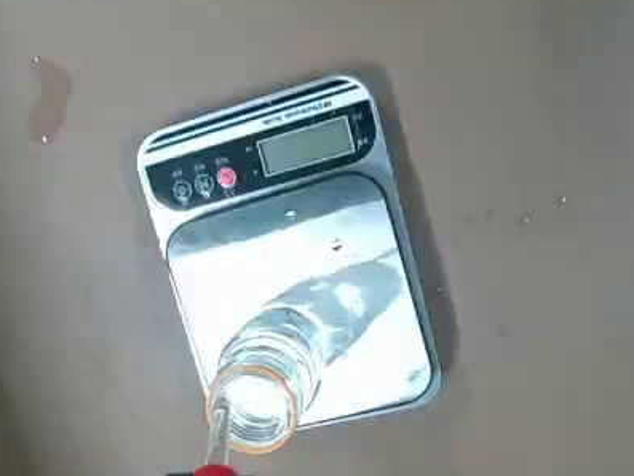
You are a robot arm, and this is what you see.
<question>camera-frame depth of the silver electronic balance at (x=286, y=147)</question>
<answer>~36.9 cm</answer>
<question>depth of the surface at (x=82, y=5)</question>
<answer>~38.6 cm</answer>
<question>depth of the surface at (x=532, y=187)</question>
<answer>~38.1 cm</answer>
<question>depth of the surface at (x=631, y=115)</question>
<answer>~37.2 cm</answer>
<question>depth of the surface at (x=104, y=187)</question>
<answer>~39.9 cm</answer>
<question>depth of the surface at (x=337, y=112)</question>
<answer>~36.5 cm</answer>
